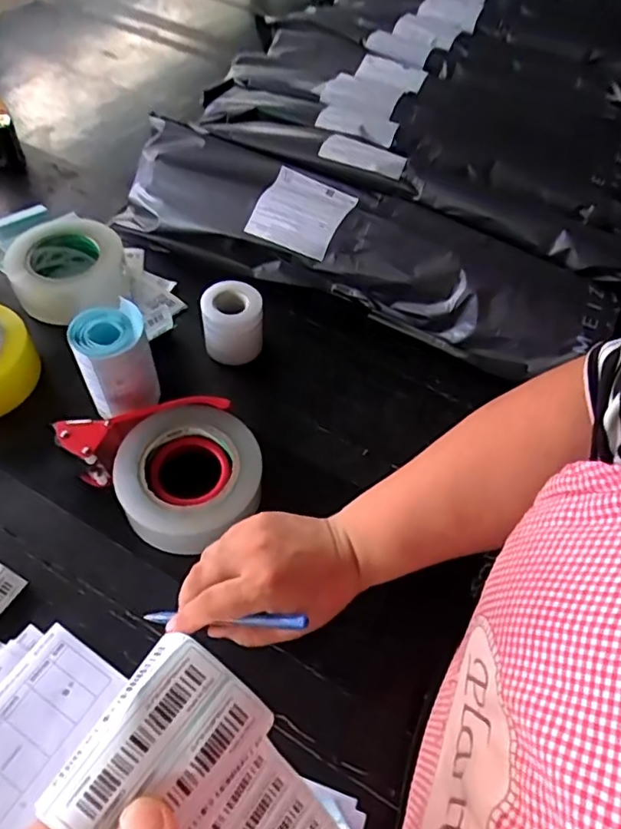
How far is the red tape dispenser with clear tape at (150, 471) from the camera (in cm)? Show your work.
Edges: (55, 441), (258, 442)
Real size across the view ~ 18.0 cm
Apparent size = sqrt((258 - 55)**2 + (442 - 441)**2) = 203 px
Focal length ~ 580 px
Distance = focal length * real size / apparent size = 580 * 18.0 / 203 = 51.4 cm
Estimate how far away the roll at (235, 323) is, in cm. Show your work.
Edges: (231, 280), (231, 366)
Real size across the view ~ 8.9 cm
Apparent size = 366 - 280 = 86 px
Distance = focal length * real size / apparent size = 580 * 8.9 / 86 = 60.0 cm
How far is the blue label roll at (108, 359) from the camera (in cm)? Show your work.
Edges: (98, 307), (130, 412)
Real size across the view ~ 10.2 cm
Apparent size = sqrt((130 - 98)**2 + (412 - 307)**2) = 110 px
Distance = focal length * real size / apparent size = 580 * 10.2 / 110 = 53.8 cm
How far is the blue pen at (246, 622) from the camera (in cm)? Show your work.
Edges: (143, 616), (307, 623)
Real size across the view ~ 11.5 cm
Apparent size = sqrt((307 - 143)**2 + (623 - 616)**2) = 164 px
Distance = focal length * real size / apparent size = 580 * 11.5 / 164 = 40.7 cm
